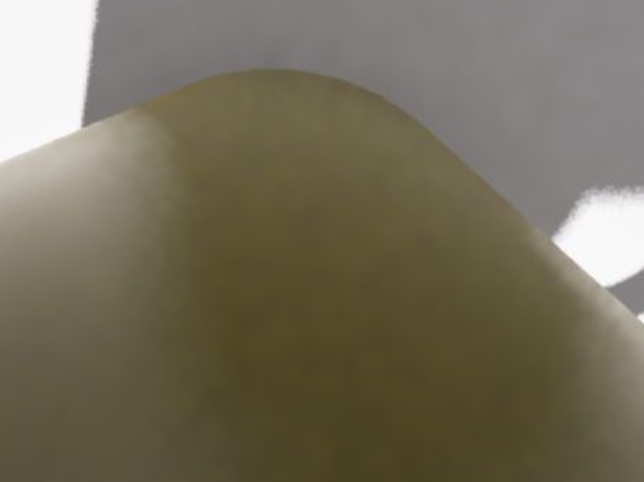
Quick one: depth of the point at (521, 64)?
101 mm.

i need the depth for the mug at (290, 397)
11 mm.

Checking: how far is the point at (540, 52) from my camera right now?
100 mm.

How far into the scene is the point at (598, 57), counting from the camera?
101 mm.

